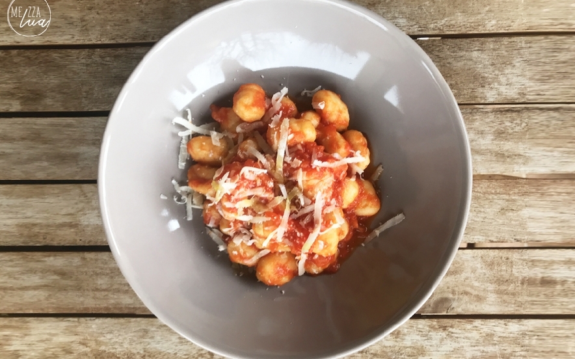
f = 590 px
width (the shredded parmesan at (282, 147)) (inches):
0.2
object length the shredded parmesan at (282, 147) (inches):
1.4
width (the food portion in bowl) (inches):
5.3
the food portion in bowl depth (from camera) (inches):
13.8
